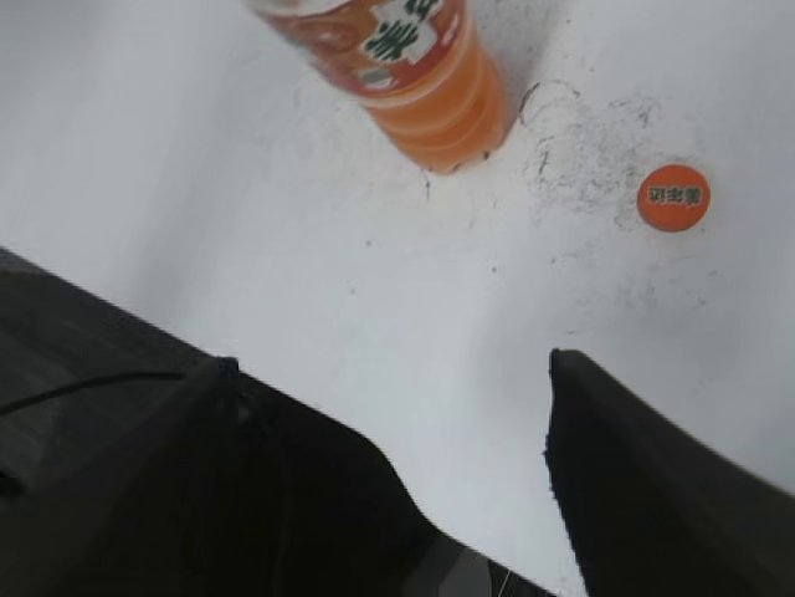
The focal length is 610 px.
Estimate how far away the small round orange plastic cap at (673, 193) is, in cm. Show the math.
Real span: about 2.9 cm
Edge pixels: (673, 164), (673, 230)
Apparent span = 230 - 164 = 66 px
Distance from the camera = focal length * real span / apparent span = 610 * 2.9 / 66 = 26.8 cm
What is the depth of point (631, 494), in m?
0.08
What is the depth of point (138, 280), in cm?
36.4
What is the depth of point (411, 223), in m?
0.31
